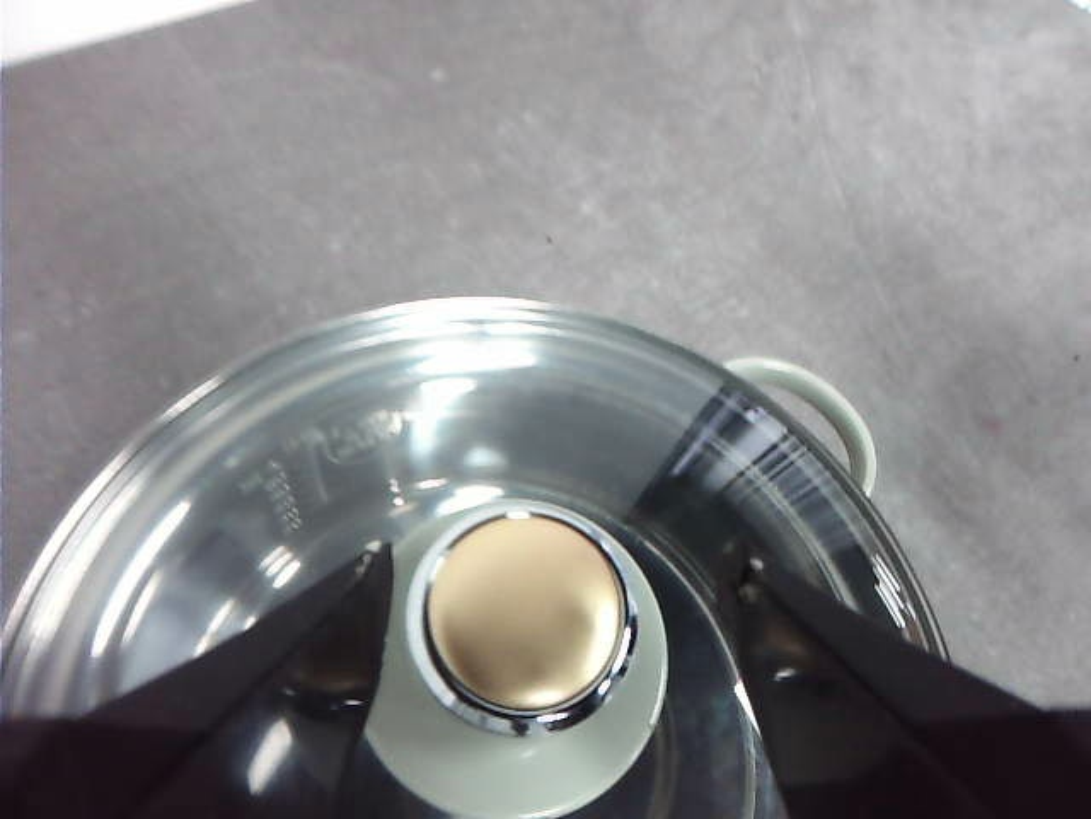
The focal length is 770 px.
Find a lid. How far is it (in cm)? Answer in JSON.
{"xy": [307, 461], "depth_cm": 24.3}
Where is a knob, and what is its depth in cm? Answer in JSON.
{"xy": [522, 618], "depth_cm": 15.0}
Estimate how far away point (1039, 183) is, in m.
0.547
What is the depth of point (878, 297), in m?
0.470
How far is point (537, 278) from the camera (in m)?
0.444
